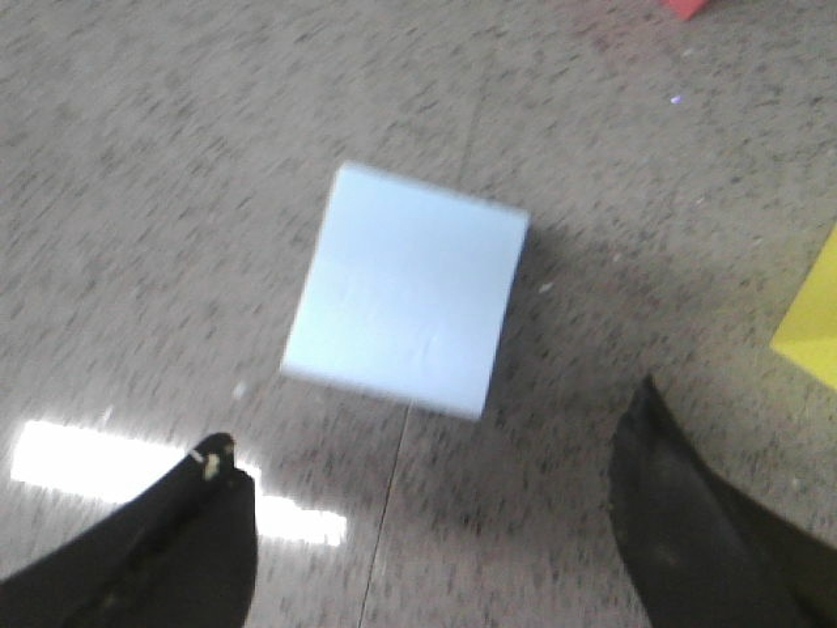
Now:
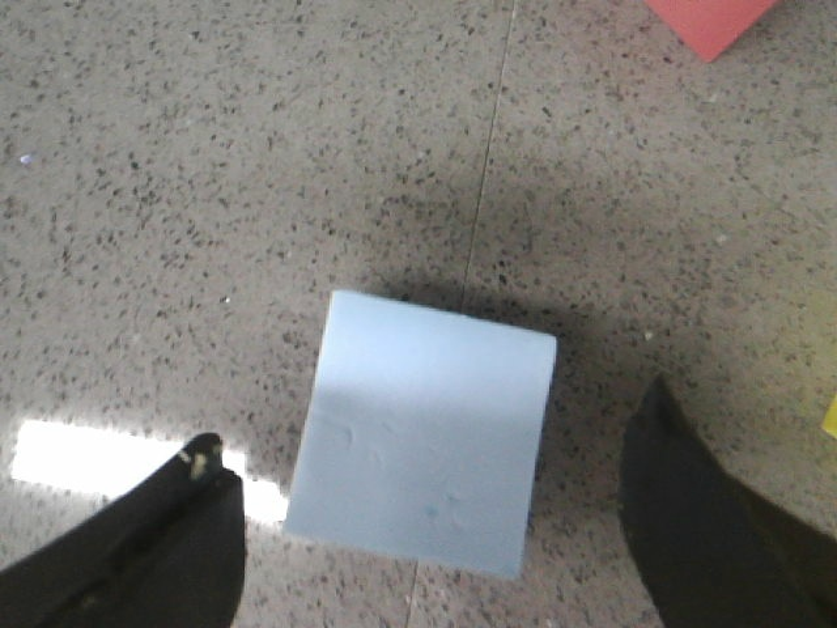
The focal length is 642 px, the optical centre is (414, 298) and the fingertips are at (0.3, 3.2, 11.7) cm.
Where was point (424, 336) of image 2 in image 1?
[414, 213]
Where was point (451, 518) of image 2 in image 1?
[427, 357]
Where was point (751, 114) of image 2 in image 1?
[719, 68]
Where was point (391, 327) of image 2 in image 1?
[387, 204]
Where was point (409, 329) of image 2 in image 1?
[402, 206]
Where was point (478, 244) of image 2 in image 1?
[468, 168]
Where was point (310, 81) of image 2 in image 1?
[334, 16]
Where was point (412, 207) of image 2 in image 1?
[413, 133]
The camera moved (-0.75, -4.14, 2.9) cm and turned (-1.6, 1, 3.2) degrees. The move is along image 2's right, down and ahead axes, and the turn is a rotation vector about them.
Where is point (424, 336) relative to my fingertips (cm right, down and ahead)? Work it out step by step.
Same point in image 1: (414, 213)
Lens distortion: small
With the camera's turn undone = (414, 213) rotated by (1.6, -1, -3.2) degrees = (398, 195)
Shift in y = 195 - 336 = -141 px
Pixels from centre = 195 - 298 = -103 px
Depth = (focal length * move down - pixels from centre * move ahead) / shift = (642 * (-4.14) - (-103) * 2.9) / (-141) = (-2657.88 - (-298.7)) / (-141) = -2359.18 / (-141) = 16.7 cm
Right of the camera = (x - centre x) * depth / focal length = (424 - 414) * 16.7 / 642 = 0.3 cm
Down from the camera = (y - centre y) * depth / focal length = (336 - 298) * 16.7 / 642 = 1.0 cm
Offset = (right, down, depth) - fingertips = (0.3, 1.0, 16.7) - (0.3, 3.2, 11.7) = (0.0, -2.2, 5.0) cm
If I closed now, would that point be between the fingertips? no
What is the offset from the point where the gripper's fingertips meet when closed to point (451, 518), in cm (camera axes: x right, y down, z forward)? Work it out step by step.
Same point in image 1: (427, 357)
Lens distortion: small
With the camera's turn undone = (427, 357) rotated by (1.6, -1, -3.2) degrees = (419, 338)
Shift in y = 338 - 518 = -180 px
Pixels from centre = 338 - 298 = 40 px
Depth = (focal length * move down - pixels from centre * move ahead) / shift = (642 * (-4.14) - 40 * 2.9) / (-180) = (-2657.88 - 116) / (-180) = -2773.88 / (-180) = 15.4 cm
Right of the camera = (x - centre x) * depth / focal length = (451 - 414) * 15.4 / 642 = 0.9 cm
Down from the camera = (y - centre y) * depth / focal length = (518 - 298) * 15.4 / 642 = 5.3 cm
Offset = (right, down, depth) - fingertips = (0.9, 5.3, 15.4) - (0.3, 3.2, 11.7) = (0.6, 2.1, 3.7) cm
If I closed now, would that point be between the fingertips? no
